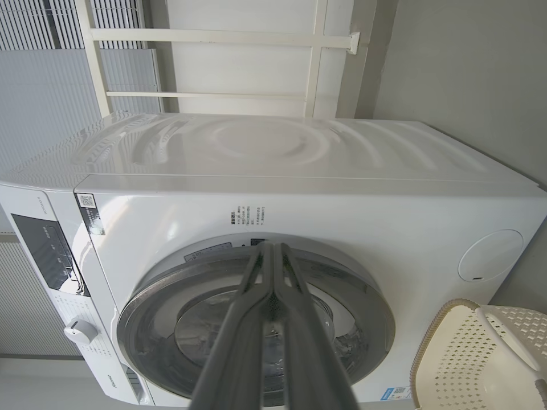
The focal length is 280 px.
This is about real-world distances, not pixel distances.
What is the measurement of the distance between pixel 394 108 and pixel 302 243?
631 millimetres

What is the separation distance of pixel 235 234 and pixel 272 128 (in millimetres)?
274

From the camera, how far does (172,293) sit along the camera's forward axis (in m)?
0.37

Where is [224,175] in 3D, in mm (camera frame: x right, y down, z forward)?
(-67, -41, 377)

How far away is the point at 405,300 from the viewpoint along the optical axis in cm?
45.6

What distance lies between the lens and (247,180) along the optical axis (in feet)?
1.22

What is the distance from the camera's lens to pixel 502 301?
45.6 cm

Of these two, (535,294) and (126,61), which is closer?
(535,294)

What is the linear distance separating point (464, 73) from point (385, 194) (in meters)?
0.40

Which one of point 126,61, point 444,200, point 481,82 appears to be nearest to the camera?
point 444,200

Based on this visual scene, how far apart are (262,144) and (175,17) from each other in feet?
2.44

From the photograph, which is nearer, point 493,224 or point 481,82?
point 493,224

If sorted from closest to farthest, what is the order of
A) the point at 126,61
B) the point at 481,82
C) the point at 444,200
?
the point at 444,200, the point at 481,82, the point at 126,61

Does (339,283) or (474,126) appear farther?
(474,126)

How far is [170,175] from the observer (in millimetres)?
376

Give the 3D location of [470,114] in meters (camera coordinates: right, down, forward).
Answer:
(0.386, -0.177, 0.538)

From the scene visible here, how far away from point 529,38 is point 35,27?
53.81 inches

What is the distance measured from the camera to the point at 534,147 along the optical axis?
1.356ft

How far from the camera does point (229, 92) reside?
1019mm

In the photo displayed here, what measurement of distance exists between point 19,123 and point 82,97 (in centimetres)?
31.4

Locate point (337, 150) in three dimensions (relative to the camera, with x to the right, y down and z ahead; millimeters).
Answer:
(110, -94, 478)

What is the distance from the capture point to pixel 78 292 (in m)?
0.43

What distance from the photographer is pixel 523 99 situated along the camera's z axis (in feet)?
1.41
